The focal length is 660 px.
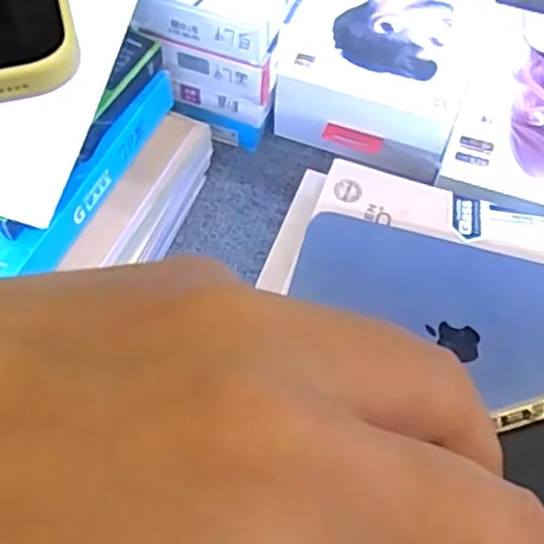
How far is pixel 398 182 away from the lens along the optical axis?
1.428 feet

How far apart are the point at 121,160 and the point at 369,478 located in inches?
15.94

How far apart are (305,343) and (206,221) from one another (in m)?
0.428

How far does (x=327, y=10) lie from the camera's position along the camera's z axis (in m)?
0.527

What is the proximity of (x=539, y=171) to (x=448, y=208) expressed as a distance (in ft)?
0.309

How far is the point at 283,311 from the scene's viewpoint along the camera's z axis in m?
0.088

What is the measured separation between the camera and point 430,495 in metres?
0.078

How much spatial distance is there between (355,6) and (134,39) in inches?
7.42

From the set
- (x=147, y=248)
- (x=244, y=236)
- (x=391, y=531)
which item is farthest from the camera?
(x=244, y=236)

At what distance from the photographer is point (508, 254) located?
0.410 m

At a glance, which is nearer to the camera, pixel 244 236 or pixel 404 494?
pixel 404 494

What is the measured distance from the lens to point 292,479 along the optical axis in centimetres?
6.7

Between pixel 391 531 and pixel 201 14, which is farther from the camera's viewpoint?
pixel 201 14

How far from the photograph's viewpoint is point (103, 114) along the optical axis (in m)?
0.426

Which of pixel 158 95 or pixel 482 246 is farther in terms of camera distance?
pixel 158 95

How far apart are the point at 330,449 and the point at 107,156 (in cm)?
39.4

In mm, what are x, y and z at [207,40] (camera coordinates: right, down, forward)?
(-45, -161, 457)

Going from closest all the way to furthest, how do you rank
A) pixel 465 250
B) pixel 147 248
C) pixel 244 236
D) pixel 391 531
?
pixel 391 531 → pixel 465 250 → pixel 147 248 → pixel 244 236

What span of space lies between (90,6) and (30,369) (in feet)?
1.228

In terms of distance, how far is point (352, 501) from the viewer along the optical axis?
7.1 centimetres

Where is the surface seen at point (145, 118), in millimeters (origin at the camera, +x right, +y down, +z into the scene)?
(-89, -108, 460)

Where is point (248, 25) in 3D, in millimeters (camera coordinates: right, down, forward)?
(-16, -166, 442)

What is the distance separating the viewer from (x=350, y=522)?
71 millimetres
